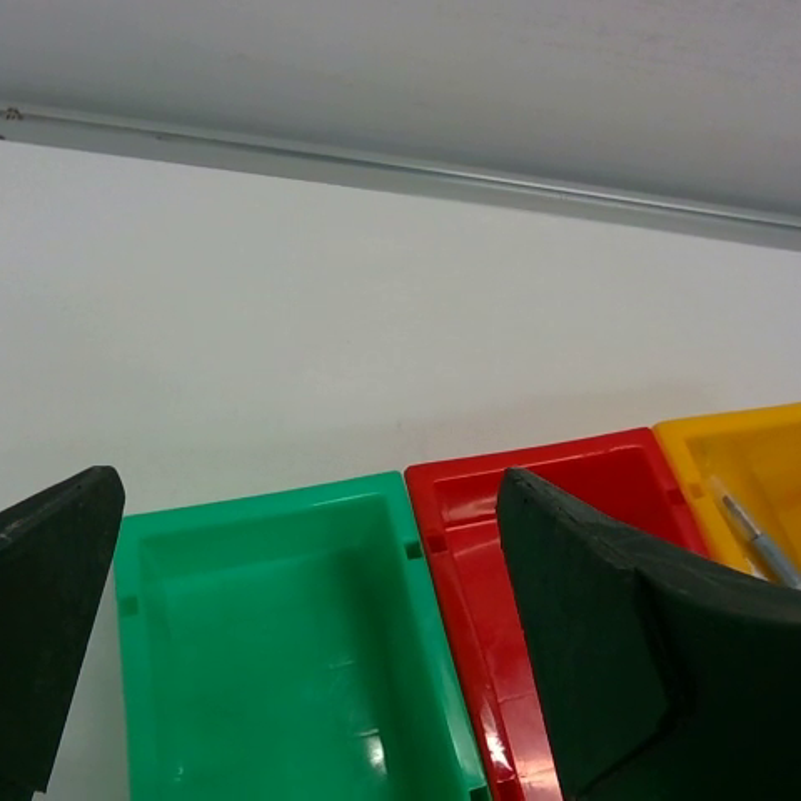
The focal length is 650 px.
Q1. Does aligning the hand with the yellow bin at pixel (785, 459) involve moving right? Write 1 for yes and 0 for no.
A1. 1

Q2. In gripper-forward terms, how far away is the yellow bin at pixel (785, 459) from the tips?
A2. Roughly 11.8 cm ahead of the tips.

